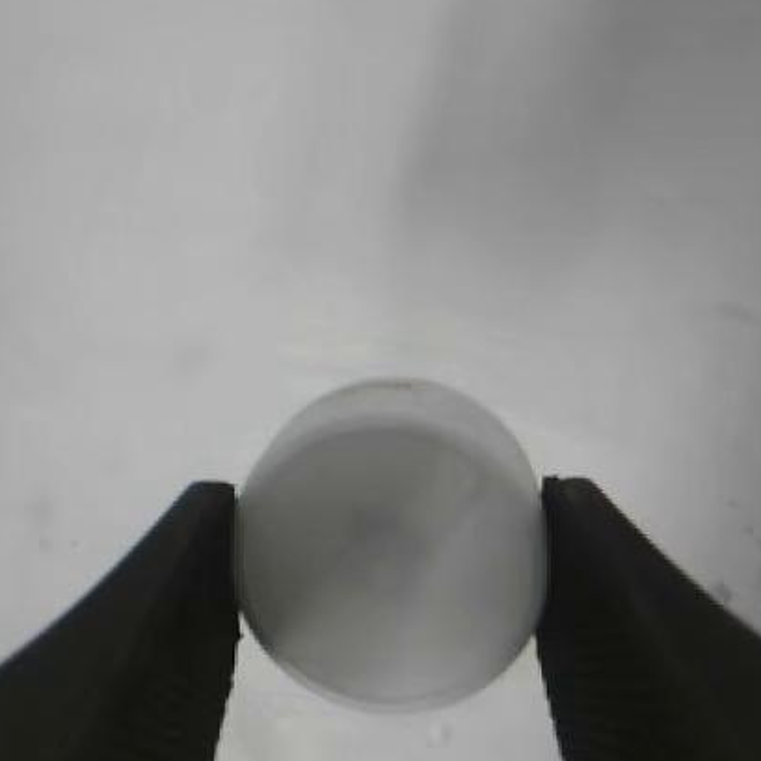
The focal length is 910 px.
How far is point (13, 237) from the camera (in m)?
0.21
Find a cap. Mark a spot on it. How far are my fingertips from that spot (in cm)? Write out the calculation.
Where the fingertips would meet: pixel (391, 548), depth ≈ 12.1 cm
Cap: pixel (393, 544), depth ≈ 10.4 cm
Forward = object depth - fingertip depth = 10.4 - 12.1 = -1.7 cm
Right of the fingertips ≈ 0.0 cm
Down from the fingertips ≈ -0.4 cm
Straight-line distance = √(forward² + right² + down²) = √((-1.7)² + 0.0² + (-0.4)²) = 1.7 cm
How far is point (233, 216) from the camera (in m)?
0.20
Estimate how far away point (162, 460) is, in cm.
21.5
